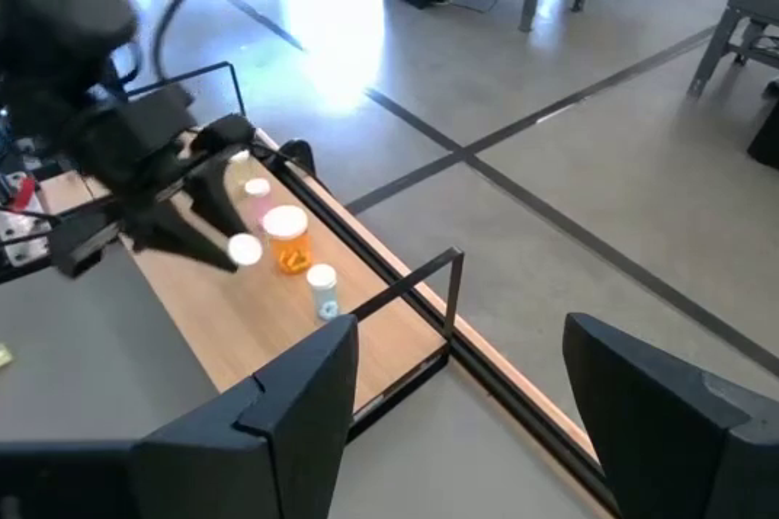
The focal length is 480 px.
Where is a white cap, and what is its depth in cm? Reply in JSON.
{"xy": [287, 218], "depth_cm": 49.3}
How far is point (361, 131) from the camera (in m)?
2.263
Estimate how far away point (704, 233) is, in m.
1.868
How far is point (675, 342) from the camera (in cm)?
151.8
